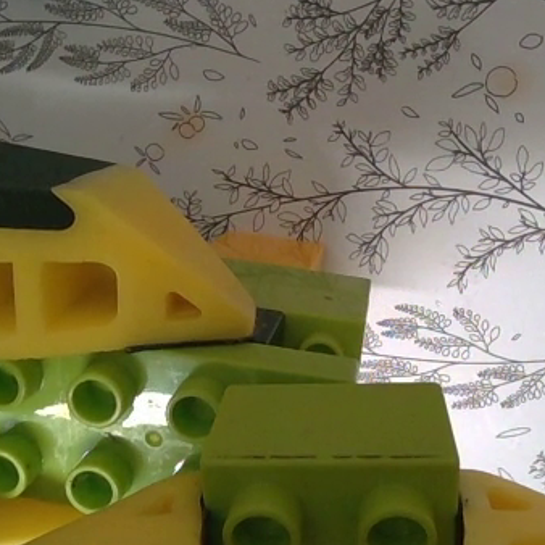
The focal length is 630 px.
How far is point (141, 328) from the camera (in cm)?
9.7
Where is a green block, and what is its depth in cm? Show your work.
Position in the image: (329, 479)
Edges: (207, 518), (458, 518)
Size in the image = 458 - 207 = 251 px
True size ≈ 3.1 cm
Distance = focal length × true size / size in the image = 630 × 3.1 / 251 = 7.8 cm
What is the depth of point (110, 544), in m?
0.071
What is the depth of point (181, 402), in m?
0.098
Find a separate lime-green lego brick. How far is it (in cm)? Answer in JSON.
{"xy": [323, 305], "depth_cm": 13.2}
